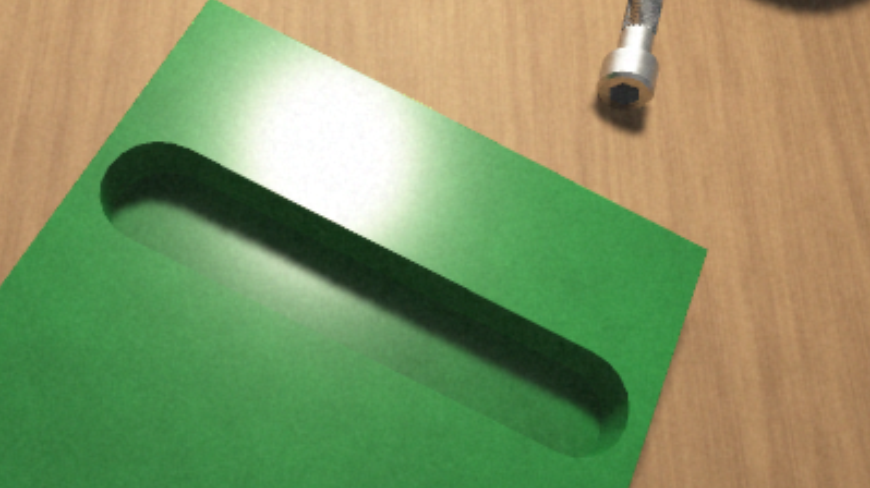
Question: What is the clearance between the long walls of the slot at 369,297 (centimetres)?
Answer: 3.9

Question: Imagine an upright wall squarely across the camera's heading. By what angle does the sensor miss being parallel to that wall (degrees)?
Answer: 63

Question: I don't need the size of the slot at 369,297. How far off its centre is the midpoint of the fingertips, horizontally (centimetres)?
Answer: 9.3

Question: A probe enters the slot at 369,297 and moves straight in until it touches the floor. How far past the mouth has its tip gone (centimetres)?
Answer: 2.3

